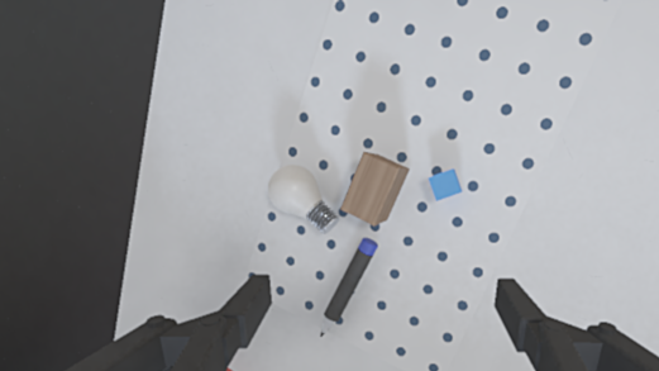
[request] What lateral offset do the fingertips have to make up to be aligned with the bulb near <300, 196>, in cm? Digits only. Positive means right.
[reply] -8.6
[request] Is the block near <445, 184> left or right of the gripper, and by how much, in cm? Digits only. Positive means right.
[reply] 5.7
[request] Should you shift left or right to be lined up with pixel <172, 251>?
[reply] left
